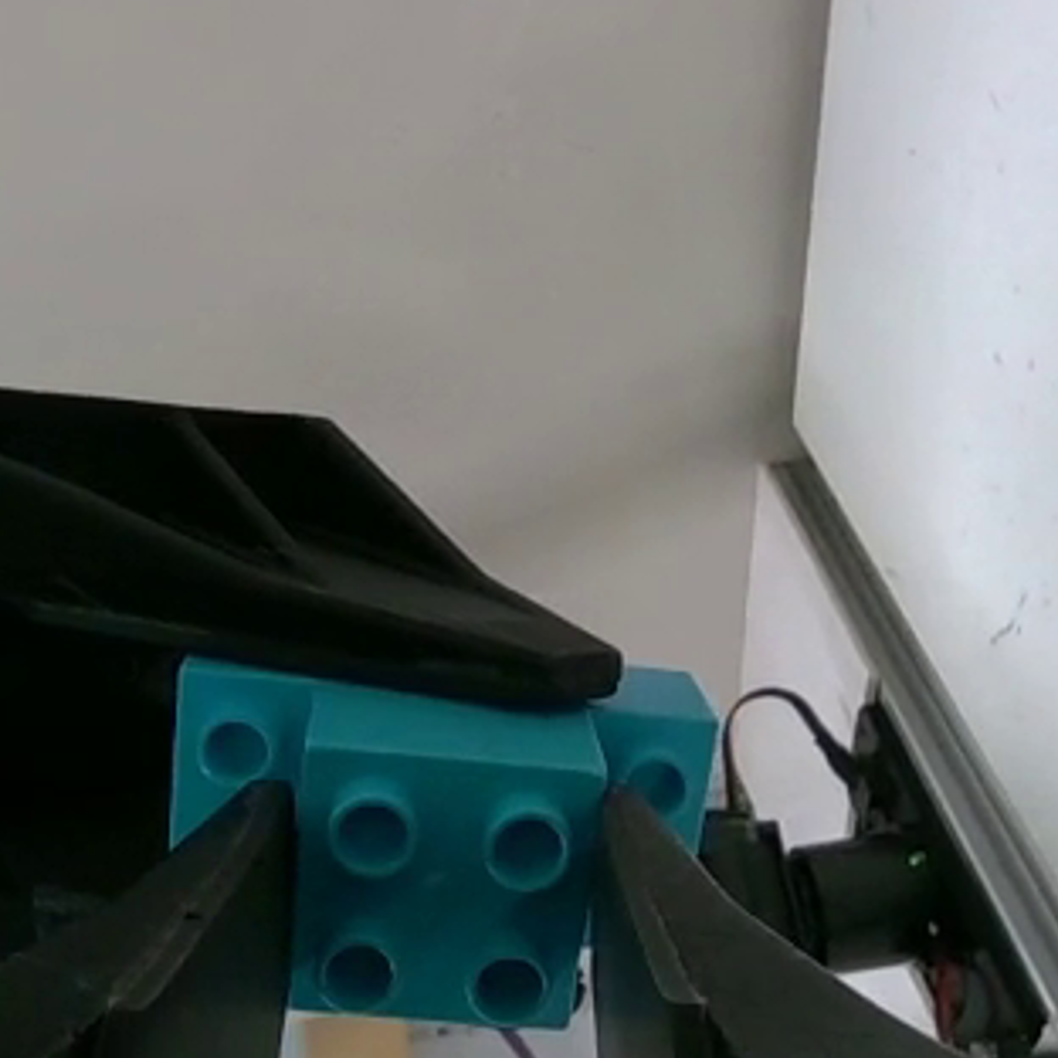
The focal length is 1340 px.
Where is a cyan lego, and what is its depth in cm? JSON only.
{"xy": [449, 815], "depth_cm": 13.7}
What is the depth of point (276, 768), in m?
0.15
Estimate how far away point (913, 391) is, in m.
0.59
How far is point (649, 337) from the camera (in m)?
0.75
